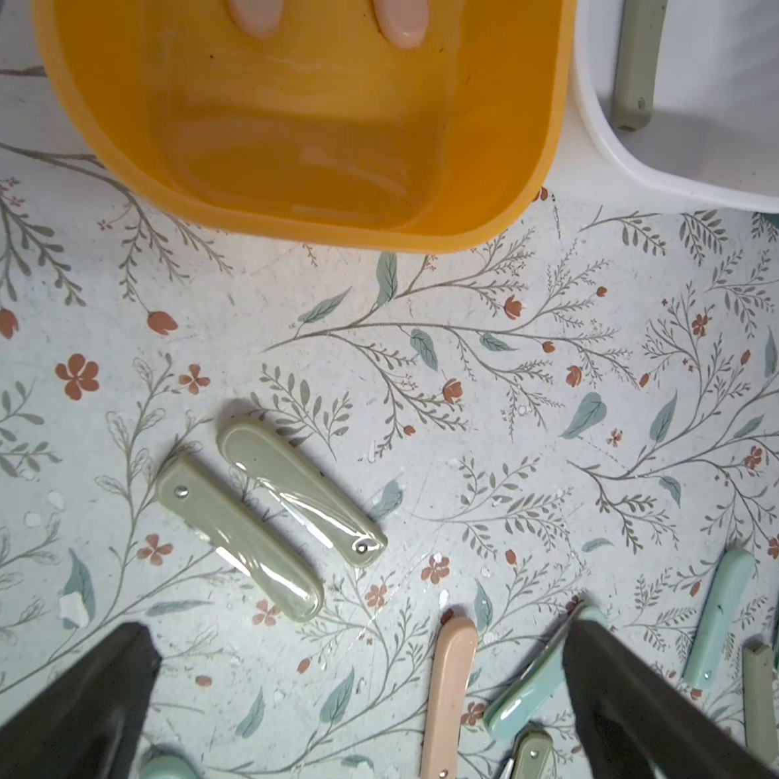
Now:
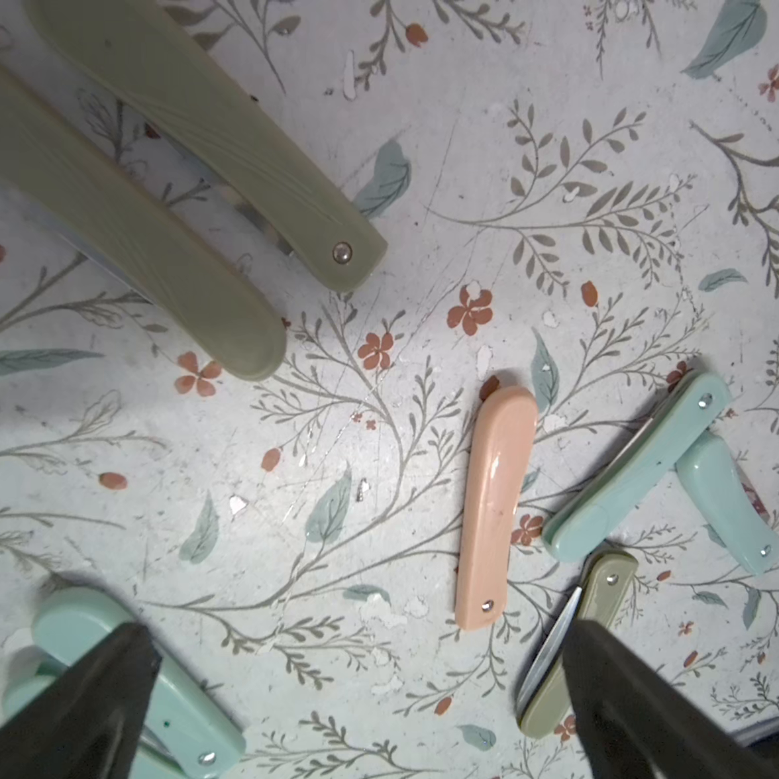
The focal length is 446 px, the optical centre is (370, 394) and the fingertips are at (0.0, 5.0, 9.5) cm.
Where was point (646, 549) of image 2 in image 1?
[561, 728]
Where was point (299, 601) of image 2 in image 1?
[310, 767]
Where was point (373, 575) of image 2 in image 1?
[363, 748]
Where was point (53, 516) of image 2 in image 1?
[162, 704]
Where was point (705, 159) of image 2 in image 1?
[578, 479]
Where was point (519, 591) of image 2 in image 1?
[467, 761]
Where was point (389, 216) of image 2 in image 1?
[389, 519]
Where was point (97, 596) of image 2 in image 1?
[179, 762]
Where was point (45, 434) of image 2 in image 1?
[170, 651]
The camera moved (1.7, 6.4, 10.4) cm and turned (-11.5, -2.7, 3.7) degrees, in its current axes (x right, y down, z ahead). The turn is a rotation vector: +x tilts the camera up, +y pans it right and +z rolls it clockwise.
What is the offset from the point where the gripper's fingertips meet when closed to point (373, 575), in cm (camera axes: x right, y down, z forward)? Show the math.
Same point in image 1: (363, 748)
Lens distortion: small, but non-square pixels can throw off triangulation
Depth by eye ≈ 17.8 cm
Right of the camera ≈ 0.1 cm
Down from the camera ≈ 6.8 cm
Offset = (right, down, depth) - fingertips = (0.1, 6.8, 17.8) - (0.0, 5.0, 9.5) = (0.1, 1.8, 8.3) cm
Between the fingers? no
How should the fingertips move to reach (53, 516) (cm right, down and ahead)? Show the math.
Same point in image 1: (162, 704)
Lens distortion: small
With the camera's turn undone = (162, 704) rotated by (11.5, 2.7, -3.7) degrees = (223, 592)
Disparity in x = 223 - 53 = 170 px
Pixels from centre = 223 - 370 = -147 px
Depth = (focal length · move right - pixels from centre · move ahead) / disparity = (446 · 1.7 - (-147) · 10.4) / 170 = (758.2 - (-1528.8)) / 170 = 2287 / 170 = 13.5 cm
Right of the camera ≈ -9.5 cm
Down from the camera ≈ 3.5 cm
Offset = (right, down, depth) - fingertips = (-9.5, 3.5, 13.5) - (0.0, 5.0, 9.5) = (-9.5, -1.5, 4.0) cm
Between the fingers? no
